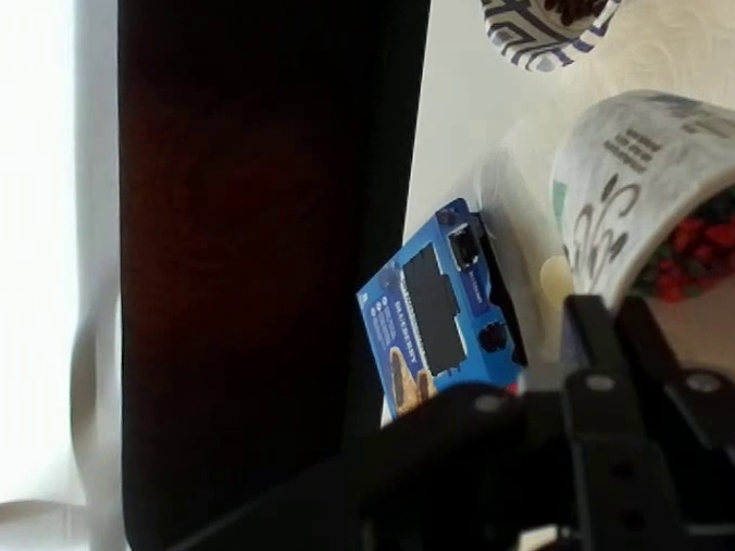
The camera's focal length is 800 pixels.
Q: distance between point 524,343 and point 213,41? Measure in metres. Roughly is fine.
0.8
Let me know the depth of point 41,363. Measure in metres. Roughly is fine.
1.4
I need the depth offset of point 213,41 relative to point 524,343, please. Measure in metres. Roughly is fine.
0.6
